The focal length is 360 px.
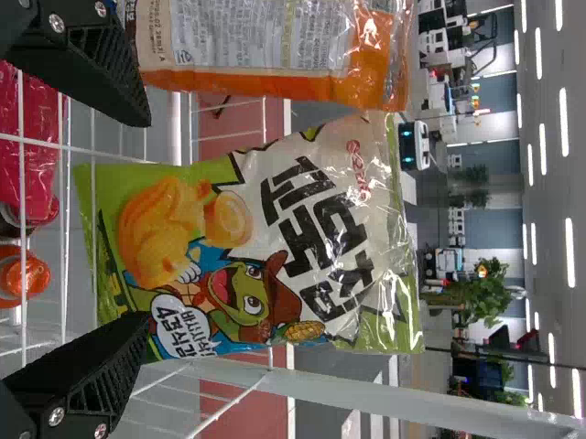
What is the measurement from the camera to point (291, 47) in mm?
214

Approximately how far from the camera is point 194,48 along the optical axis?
231mm

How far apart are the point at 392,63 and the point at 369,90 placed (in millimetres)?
20

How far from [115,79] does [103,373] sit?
0.10 metres

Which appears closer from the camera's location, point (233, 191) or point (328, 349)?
point (233, 191)

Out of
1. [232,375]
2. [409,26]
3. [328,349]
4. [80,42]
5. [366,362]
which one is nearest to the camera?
[80,42]

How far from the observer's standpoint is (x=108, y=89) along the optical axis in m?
0.13

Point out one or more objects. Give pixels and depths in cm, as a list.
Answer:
- Gkobukchip bag (265, 248): 23.3 cm

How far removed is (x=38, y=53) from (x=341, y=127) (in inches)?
7.24

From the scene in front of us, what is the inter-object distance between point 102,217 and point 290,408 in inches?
101.52

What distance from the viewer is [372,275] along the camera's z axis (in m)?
0.23

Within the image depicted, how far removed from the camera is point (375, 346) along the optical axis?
236 mm

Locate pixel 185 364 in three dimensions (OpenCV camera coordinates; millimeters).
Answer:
(-100, 132, 322)

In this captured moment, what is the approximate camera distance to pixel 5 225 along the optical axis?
0.36m

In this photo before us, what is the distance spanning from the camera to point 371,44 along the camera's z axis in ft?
0.69

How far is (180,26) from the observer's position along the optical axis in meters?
0.23

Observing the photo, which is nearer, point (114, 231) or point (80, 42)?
point (80, 42)

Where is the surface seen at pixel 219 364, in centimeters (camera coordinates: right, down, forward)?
(-6.7, 12.8, 31.2)
